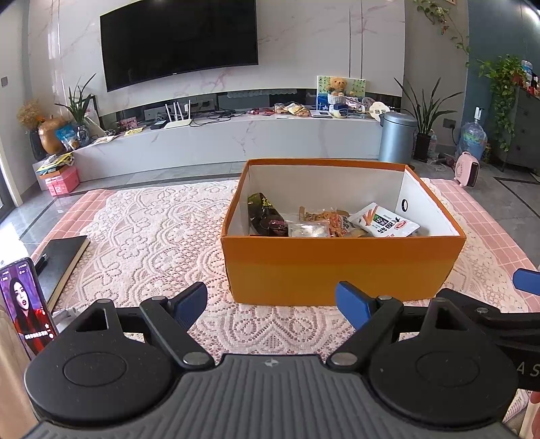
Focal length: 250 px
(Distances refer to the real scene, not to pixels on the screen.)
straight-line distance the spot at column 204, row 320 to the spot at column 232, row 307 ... 4.1 cm
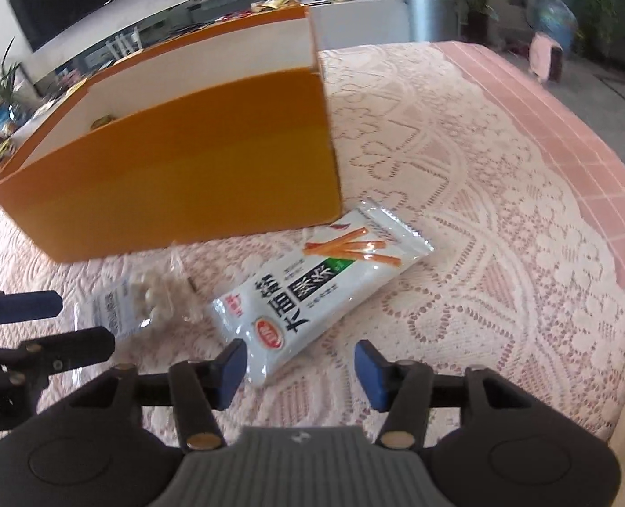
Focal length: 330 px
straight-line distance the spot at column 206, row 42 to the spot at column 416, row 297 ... 33.4 cm
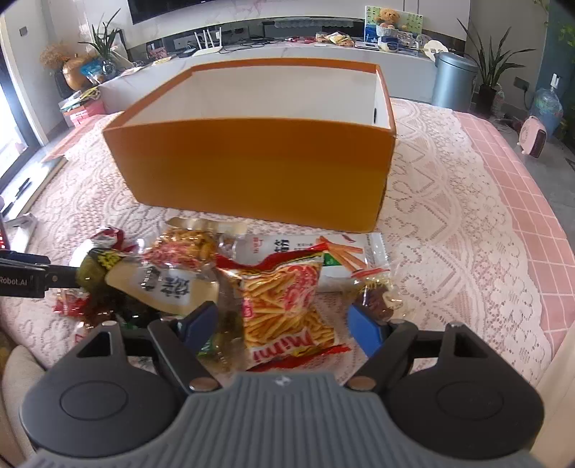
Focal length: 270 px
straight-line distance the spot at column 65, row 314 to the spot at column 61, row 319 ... 2.4 cm
